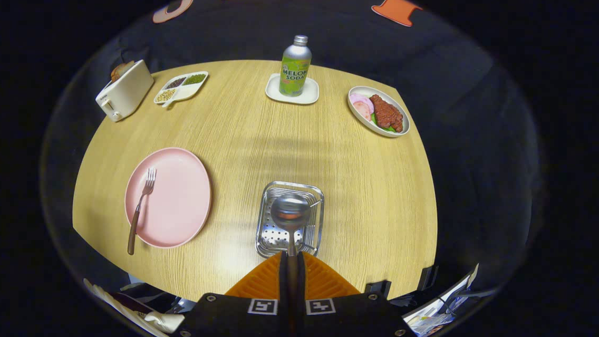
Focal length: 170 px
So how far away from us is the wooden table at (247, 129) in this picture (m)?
0.338 metres

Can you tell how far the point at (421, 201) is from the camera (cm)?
32.3 centimetres

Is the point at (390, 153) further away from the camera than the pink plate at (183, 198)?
yes

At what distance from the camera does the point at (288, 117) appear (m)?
0.366 metres

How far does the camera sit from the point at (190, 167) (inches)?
10.8 inches

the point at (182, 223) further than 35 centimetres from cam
no

